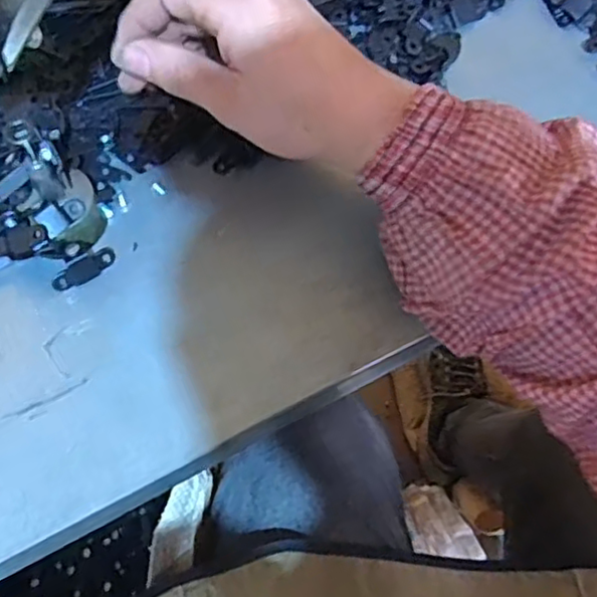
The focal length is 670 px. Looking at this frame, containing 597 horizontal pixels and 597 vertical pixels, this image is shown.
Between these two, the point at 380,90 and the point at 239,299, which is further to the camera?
the point at 239,299

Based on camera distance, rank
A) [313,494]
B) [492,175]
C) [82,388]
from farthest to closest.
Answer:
1. [313,494]
2. [82,388]
3. [492,175]

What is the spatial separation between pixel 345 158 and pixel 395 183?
2.5cm

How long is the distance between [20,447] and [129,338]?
7.3cm

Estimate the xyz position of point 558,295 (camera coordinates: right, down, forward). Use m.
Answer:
(0.105, 0.000, 0.283)

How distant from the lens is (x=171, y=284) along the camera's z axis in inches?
13.34

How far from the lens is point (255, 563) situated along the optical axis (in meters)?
0.447

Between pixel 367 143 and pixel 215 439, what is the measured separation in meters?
0.149

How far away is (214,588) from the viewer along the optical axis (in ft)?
1.460

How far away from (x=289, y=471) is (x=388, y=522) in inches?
3.40

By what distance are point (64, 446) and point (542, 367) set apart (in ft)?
0.733

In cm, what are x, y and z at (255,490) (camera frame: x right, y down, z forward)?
(-3.3, 14.5, 48.8)

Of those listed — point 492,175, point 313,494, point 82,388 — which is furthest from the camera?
point 313,494

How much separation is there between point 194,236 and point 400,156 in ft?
0.388

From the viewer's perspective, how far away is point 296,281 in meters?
0.345

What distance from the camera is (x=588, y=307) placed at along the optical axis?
29.2 centimetres

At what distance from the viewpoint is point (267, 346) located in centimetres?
33.1

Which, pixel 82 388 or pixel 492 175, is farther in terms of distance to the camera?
pixel 82 388

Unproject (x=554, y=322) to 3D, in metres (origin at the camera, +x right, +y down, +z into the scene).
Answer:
(0.109, 0.011, 0.297)

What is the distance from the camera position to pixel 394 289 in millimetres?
338

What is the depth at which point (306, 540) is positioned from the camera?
46.3cm

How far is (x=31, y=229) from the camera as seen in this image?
1.079ft
